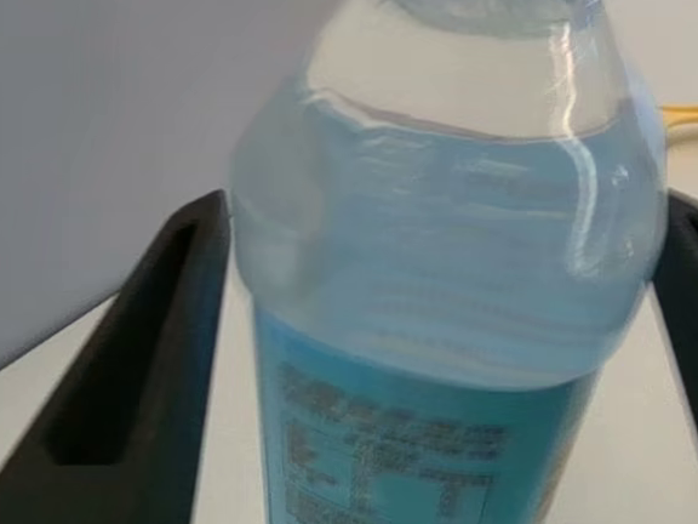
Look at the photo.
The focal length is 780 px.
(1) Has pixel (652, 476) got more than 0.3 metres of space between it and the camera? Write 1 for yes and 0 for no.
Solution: 0
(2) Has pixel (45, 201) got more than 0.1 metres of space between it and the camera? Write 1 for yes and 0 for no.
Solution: 1
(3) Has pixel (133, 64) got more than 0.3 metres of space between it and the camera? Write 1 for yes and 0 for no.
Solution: 0
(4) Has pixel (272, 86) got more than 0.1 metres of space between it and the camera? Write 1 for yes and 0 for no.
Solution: 1
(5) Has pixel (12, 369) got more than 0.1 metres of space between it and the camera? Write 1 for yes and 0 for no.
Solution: 1
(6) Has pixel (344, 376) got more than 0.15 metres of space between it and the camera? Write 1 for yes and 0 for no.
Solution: 0
